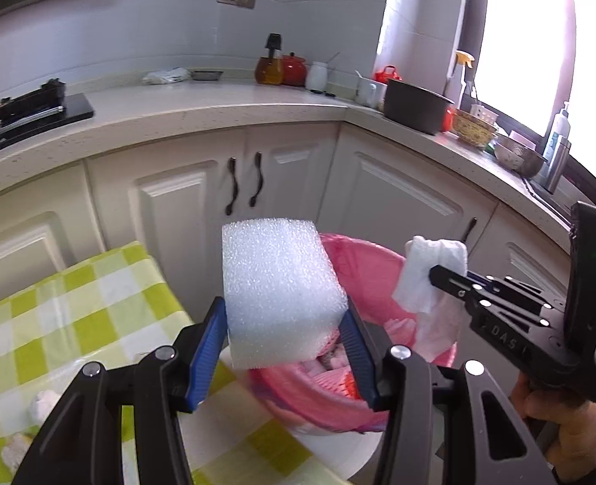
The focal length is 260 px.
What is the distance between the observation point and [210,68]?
79.4 centimetres

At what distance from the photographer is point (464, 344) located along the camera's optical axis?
0.592 m

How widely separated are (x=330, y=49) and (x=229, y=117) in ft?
2.182

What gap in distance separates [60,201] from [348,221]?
0.694 metres

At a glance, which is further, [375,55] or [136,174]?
[375,55]

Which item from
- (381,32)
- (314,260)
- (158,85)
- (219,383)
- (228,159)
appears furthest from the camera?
(381,32)

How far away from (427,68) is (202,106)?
3.303 ft

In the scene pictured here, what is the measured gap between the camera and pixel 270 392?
25.3cm

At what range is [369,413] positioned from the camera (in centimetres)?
18.8

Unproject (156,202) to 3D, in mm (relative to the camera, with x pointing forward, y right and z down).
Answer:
(393, -238, -67)

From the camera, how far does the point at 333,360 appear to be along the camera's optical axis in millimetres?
348

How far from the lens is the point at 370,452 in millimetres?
307

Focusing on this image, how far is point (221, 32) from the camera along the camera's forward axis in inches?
28.62

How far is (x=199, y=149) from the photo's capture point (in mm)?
402

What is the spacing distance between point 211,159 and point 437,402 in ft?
1.524

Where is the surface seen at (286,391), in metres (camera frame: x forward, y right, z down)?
(0.228, -0.009, 0.146)

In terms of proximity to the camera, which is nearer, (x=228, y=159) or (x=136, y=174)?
(x=136, y=174)

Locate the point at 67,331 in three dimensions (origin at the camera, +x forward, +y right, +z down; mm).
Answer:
(218, -286, 114)

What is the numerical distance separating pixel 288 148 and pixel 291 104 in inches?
4.96

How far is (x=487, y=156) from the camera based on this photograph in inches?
23.94

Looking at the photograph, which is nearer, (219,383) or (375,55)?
(219,383)

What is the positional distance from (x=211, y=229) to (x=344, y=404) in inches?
17.47

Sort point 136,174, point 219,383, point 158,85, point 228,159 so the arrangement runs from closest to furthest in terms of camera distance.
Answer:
1. point 219,383
2. point 136,174
3. point 228,159
4. point 158,85
